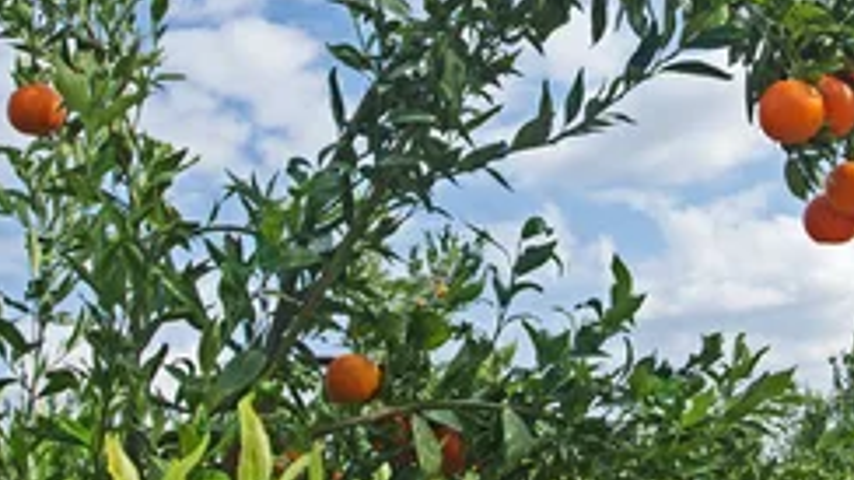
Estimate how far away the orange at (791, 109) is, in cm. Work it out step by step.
Edges: (791, 78), (791, 147)
Physical span ≈ 9.2 cm
Span in pixels = 147 − 78 = 69 px
Focal length ≈ 1640 px
Distance from the camera = focal length × physical span / span in pixels = 1640 × 9.2 / 69 = 218.7 cm
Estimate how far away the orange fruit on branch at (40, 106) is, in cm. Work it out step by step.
Edges: (6, 108), (66, 108)
Physical span ≈ 10.0 cm
Span in pixels = 66 − 6 = 60 px
Distance from the camera = focal length × physical span / span in pixels = 1640 × 10.0 / 60 = 273.3 cm
